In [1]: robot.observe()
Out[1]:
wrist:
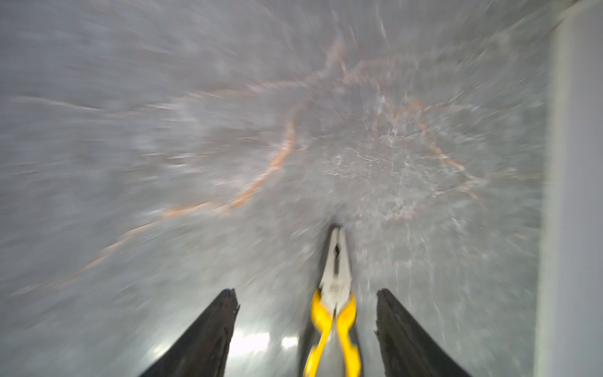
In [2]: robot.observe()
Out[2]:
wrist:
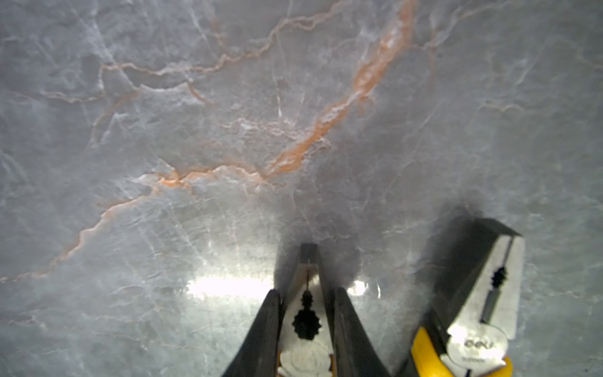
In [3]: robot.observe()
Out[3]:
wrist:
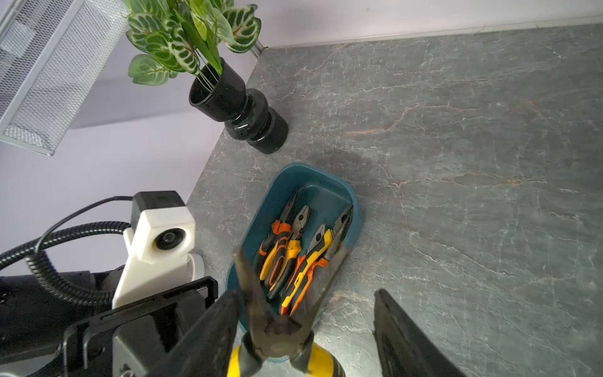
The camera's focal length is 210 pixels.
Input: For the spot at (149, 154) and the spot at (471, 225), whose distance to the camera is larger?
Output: The spot at (149, 154).
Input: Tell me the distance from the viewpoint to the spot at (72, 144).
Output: About 457mm.
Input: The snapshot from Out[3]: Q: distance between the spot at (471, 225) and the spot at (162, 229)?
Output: About 322mm.
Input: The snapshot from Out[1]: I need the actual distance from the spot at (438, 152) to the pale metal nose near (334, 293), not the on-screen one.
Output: About 128mm.
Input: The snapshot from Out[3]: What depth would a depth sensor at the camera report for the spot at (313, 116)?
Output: About 450mm.
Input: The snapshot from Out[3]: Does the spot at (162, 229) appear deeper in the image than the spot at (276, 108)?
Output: No.
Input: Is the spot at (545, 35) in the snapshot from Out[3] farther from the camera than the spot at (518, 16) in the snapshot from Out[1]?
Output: Yes.
